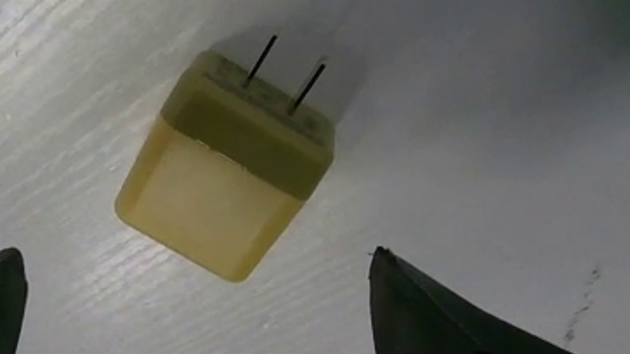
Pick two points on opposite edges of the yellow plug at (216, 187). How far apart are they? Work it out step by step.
True span: about 4.8 cm
Opposite edges: (180, 252), (274, 86)
Span in pixels = sqrt((274 - 180)^2 + (252 - 86)^2) = 191 px
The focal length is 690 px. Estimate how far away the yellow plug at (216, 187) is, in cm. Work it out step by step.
Distance = focal length * true span / span in pixels = 690 * 4.8 / 191 = 17.3 cm
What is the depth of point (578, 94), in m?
0.165
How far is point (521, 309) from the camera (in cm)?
19.3
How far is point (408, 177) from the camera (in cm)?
18.2
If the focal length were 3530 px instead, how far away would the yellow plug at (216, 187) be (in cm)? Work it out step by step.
Distance = focal length * true span / span in pixels = 3530 * 4.8 / 191 = 88.7 cm
